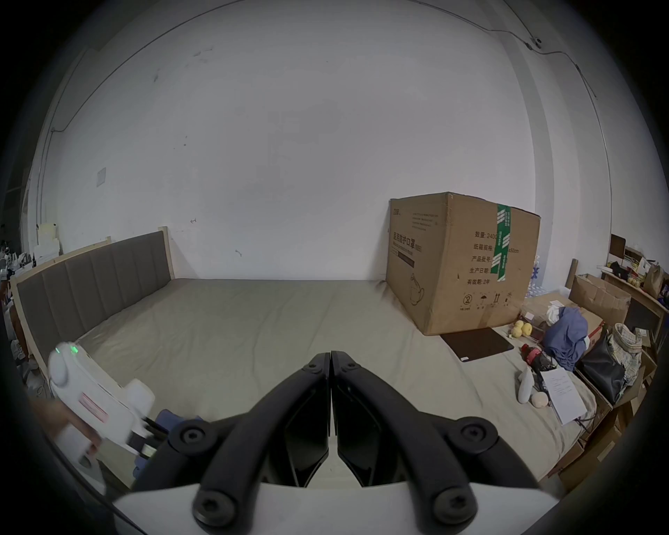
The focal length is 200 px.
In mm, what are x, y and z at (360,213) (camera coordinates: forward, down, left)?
(1116, -316, -152)

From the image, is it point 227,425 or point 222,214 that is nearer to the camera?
point 227,425

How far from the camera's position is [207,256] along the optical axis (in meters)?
1.142

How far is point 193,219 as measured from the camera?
1069 millimetres

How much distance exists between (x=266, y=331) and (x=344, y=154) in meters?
0.988

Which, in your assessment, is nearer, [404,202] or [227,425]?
[227,425]

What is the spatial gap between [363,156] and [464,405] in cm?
120.3

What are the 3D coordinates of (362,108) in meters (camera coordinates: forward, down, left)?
(0.926, -0.951, -0.164)

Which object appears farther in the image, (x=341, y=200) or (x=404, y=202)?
(x=341, y=200)

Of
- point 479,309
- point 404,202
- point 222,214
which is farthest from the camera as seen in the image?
point 222,214

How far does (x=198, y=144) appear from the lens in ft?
3.041

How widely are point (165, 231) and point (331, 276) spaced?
1.228 metres

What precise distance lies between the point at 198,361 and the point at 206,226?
928 mm

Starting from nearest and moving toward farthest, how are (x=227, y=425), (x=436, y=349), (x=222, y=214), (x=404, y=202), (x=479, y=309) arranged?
(x=227, y=425), (x=436, y=349), (x=479, y=309), (x=404, y=202), (x=222, y=214)

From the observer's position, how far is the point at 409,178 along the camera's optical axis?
41.80 inches

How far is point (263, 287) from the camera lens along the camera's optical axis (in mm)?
1047

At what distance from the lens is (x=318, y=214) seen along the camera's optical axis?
3.636 ft

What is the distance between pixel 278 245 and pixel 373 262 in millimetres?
578

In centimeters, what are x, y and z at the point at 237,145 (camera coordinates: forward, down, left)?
(95.9, -74.1, 59.1)

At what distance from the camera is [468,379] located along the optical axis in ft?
1.363

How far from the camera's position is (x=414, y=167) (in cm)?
104.0

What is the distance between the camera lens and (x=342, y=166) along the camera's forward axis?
3.391ft

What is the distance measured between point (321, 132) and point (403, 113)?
1.750 ft
